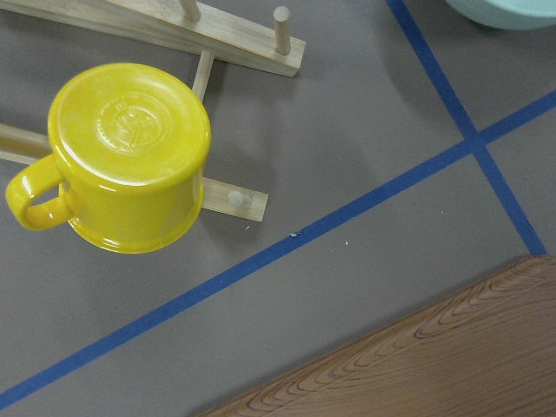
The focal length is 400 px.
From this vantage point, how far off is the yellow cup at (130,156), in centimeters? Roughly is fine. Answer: 16
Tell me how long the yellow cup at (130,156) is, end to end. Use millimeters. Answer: 93
